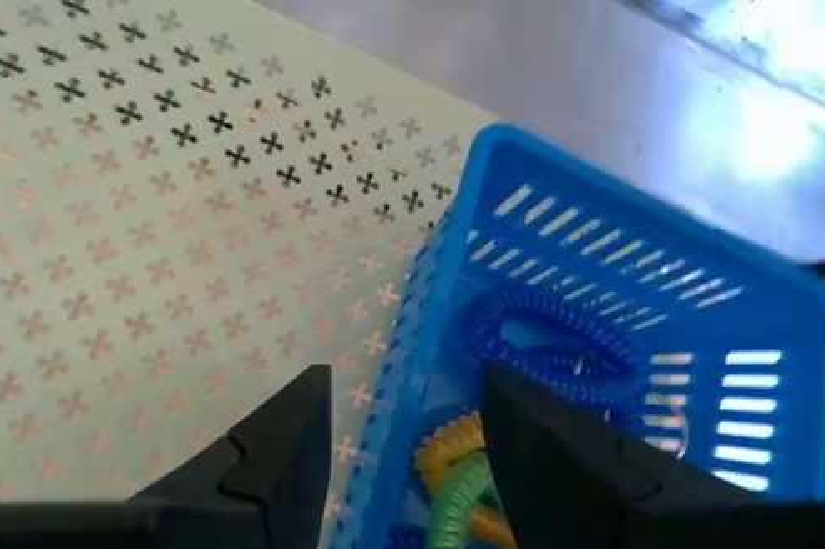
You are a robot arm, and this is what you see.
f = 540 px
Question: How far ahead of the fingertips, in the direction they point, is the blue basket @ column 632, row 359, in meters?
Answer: The blue basket @ column 632, row 359: 0.065m.

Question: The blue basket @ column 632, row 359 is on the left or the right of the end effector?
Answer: The answer is right.

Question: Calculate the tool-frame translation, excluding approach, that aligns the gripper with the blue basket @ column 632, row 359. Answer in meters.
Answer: Move 0.078m right and 0.026m down.

